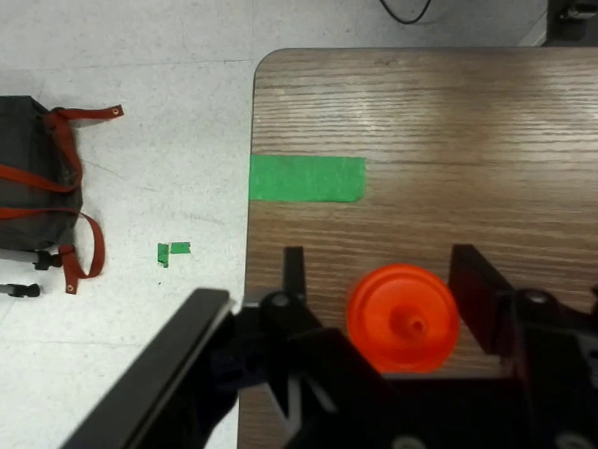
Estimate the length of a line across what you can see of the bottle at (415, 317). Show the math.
Real size ≈ 3.4 cm
Endpoints: (346, 319), (459, 317)
Size in pixels = sqrt((459 - 346)^2 + (319 - 317)^2) = 113 px
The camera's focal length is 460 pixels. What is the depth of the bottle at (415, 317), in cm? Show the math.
Depth = focal length * real size / size in pixels = 460 * 3.4 / 113 = 13.8 cm
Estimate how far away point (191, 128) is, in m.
0.968
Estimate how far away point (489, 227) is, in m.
0.228
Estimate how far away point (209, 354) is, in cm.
10.5
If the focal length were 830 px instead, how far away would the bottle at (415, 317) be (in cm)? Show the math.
Depth = focal length * real size / size in pixels = 830 * 3.4 / 113 = 25.0 cm
